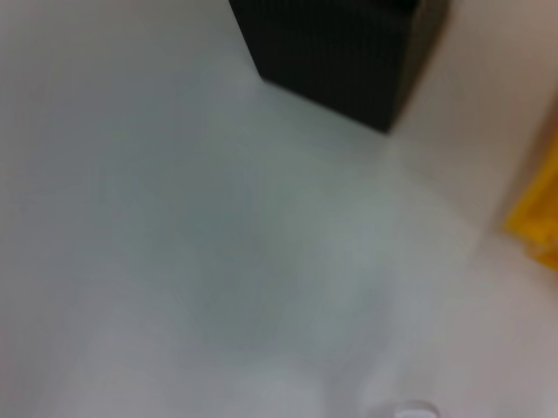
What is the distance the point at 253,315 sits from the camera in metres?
0.259

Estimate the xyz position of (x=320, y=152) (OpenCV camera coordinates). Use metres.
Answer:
(0.018, -0.029, 0.267)

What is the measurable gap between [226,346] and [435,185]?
0.422ft

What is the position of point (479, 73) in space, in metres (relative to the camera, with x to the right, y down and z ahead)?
(0.095, -0.067, 0.261)

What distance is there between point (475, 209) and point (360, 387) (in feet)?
0.327

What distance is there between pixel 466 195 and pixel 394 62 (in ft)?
0.309

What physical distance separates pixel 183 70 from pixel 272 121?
57mm

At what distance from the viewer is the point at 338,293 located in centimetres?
25.5

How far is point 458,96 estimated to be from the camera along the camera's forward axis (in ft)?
0.857

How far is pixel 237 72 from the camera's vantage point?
0.918ft

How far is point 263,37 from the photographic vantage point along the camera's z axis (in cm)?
21.2

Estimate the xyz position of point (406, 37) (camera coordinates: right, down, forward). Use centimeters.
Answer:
(3.9, -5.5, 16.9)

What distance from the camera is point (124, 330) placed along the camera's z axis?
0.882ft

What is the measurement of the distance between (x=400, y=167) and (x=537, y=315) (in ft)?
0.299

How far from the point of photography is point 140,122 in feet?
0.931

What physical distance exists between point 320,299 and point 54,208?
15.0 centimetres

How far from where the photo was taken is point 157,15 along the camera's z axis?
0.956ft

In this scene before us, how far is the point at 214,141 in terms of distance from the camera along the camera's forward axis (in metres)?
0.276
